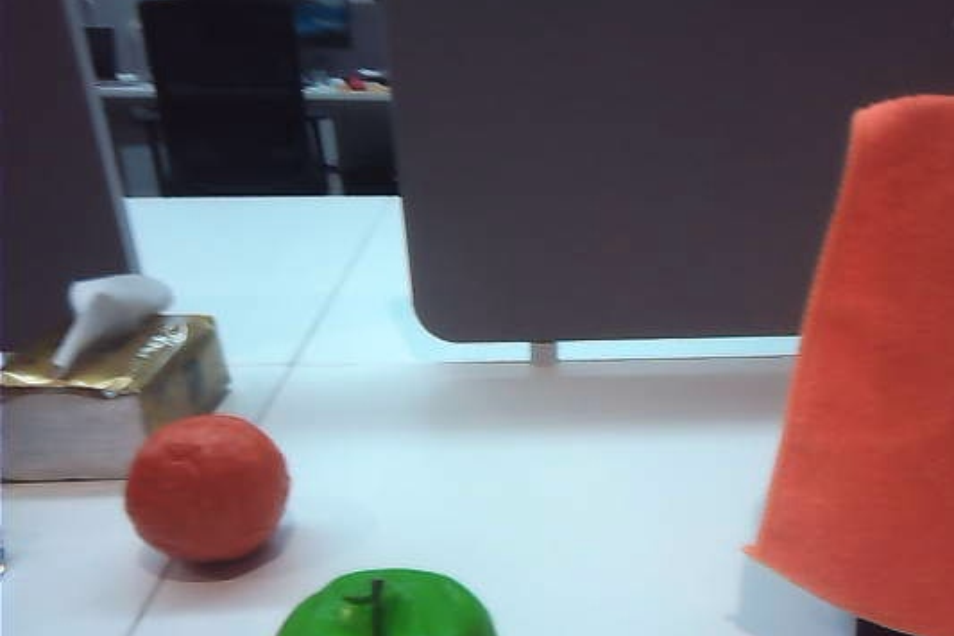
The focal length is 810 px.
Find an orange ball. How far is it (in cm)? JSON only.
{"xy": [208, 482], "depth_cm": 37.2}
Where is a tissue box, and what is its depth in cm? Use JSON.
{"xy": [77, 425], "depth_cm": 46.5}
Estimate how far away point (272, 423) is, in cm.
55.4
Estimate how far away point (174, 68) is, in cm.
271.4
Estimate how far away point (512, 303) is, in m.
0.632
